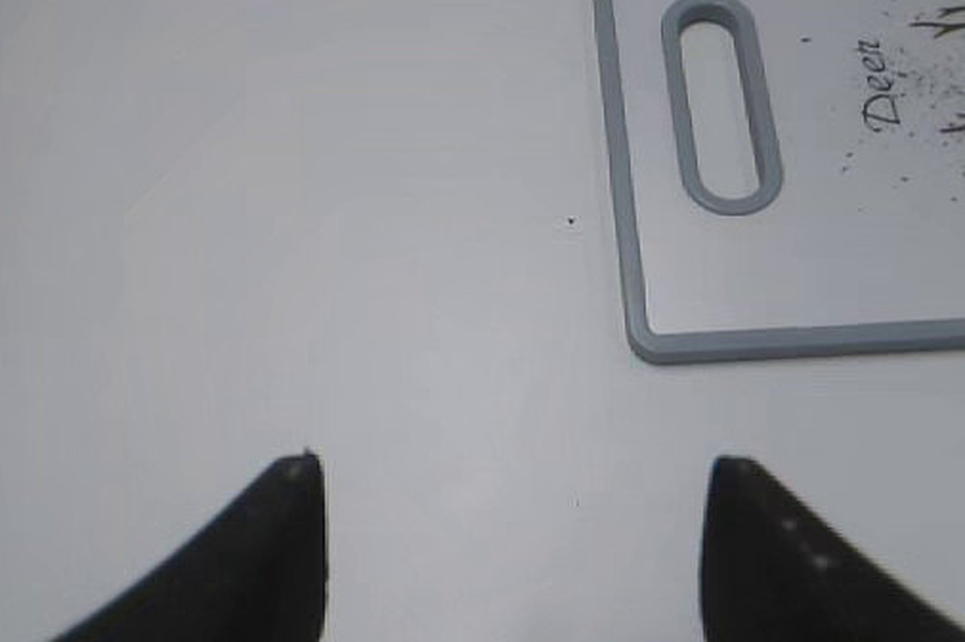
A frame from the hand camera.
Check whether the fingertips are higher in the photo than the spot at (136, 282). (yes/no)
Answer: No.
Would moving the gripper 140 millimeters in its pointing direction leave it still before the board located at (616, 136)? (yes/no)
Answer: Yes.
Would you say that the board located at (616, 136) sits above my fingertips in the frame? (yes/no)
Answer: Yes.
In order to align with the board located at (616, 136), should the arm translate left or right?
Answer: Right.
